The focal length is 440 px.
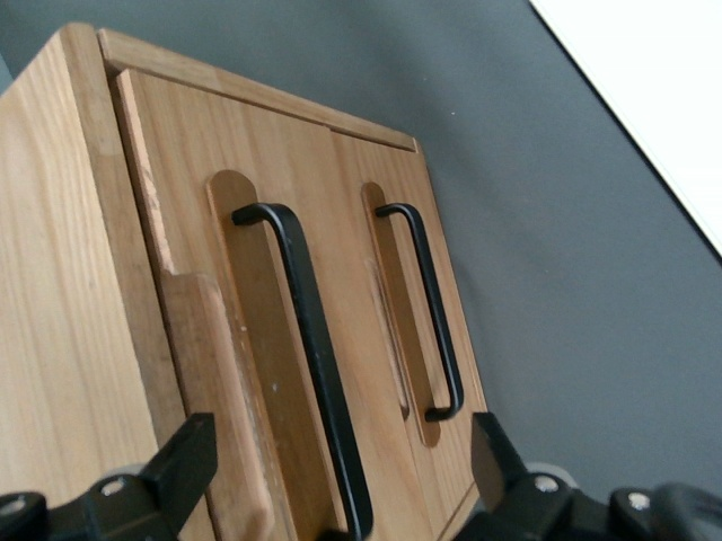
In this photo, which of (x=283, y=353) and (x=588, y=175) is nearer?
(x=283, y=353)

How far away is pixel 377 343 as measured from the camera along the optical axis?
29.3cm

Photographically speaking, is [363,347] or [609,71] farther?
[609,71]

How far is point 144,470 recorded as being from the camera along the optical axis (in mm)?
107

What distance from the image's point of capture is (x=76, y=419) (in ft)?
0.628

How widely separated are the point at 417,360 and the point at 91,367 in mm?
222

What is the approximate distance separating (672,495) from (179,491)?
4.56 inches

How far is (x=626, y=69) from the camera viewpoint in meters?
0.349

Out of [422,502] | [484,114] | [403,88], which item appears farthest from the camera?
[403,88]

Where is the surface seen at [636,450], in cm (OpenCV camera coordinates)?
(24.0, 15.9, 38.2)

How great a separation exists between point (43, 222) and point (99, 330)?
2.28 inches

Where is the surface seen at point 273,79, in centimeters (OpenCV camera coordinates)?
(-11.4, -23.7, 53.3)

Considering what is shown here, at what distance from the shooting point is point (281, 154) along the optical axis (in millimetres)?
252

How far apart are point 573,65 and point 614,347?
248 mm

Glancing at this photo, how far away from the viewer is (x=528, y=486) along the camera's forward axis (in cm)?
9.7

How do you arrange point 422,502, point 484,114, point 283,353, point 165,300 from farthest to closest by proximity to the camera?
1. point 484,114
2. point 422,502
3. point 283,353
4. point 165,300

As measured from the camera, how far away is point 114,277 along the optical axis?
0.535ft

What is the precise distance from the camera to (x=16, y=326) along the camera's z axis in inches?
8.35

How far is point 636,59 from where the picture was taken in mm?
345

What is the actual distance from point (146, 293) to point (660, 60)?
39.9cm

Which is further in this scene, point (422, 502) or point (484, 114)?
point (484, 114)

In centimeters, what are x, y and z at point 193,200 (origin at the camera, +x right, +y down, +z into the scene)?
(-7.6, -3.1, 19.2)
